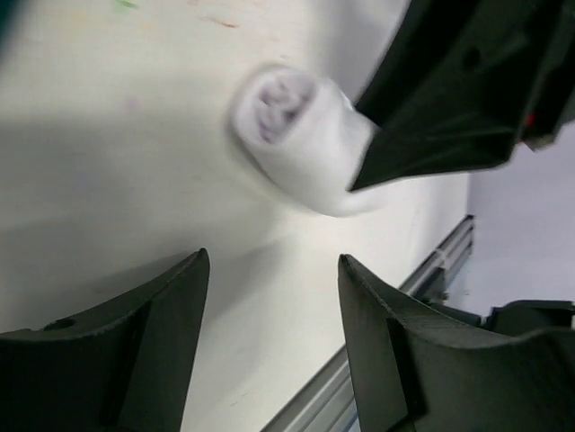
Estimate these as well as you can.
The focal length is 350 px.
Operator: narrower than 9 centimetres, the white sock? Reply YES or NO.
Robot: YES
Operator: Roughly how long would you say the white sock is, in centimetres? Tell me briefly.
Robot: It's 9.5 centimetres long.
